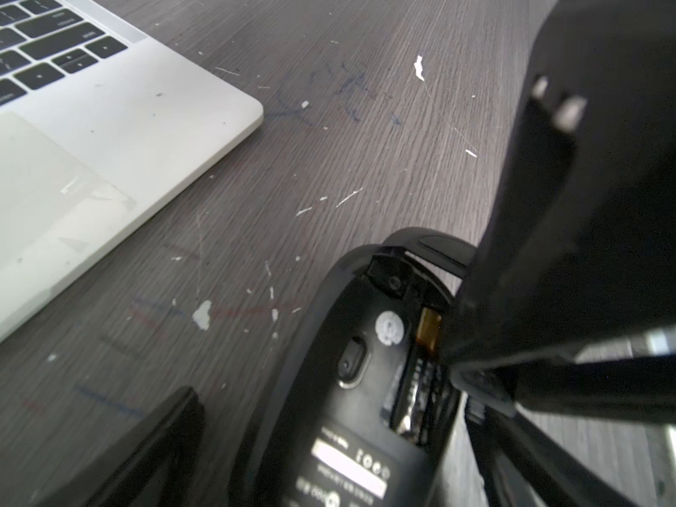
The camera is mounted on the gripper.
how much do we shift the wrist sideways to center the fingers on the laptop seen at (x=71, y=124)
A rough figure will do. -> 122 mm to the left
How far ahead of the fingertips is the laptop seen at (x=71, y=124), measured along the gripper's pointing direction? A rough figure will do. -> 82 mm
